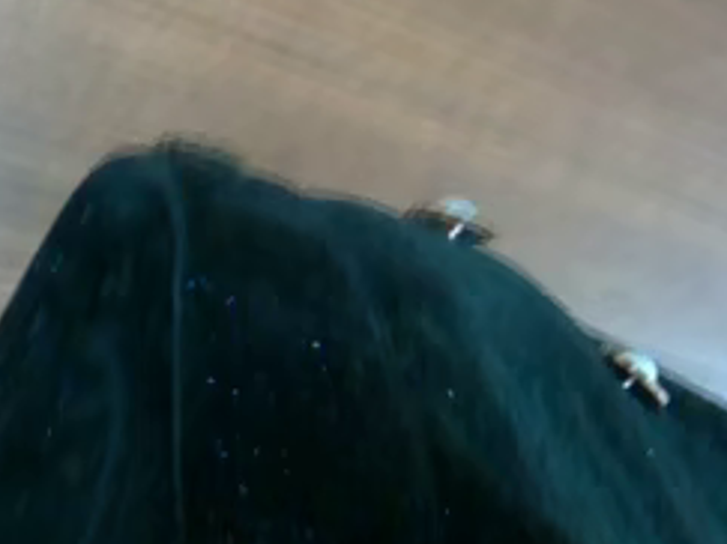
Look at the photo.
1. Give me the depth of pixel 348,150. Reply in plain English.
Depth: 30.0 cm.
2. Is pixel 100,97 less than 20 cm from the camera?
no
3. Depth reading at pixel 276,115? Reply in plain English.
Somewhere near 28.9 cm.
